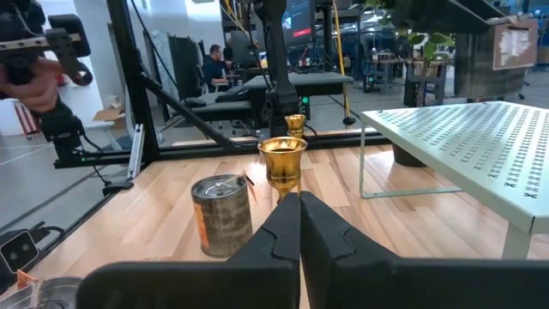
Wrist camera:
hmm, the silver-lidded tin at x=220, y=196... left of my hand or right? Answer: I'd say left.
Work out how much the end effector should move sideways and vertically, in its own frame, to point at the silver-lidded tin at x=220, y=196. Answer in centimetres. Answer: You'd move 7.6 centimetres to the left and 11.1 centimetres down.
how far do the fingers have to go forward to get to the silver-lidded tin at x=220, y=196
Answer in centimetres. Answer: 21.0 centimetres in the pointing direction.
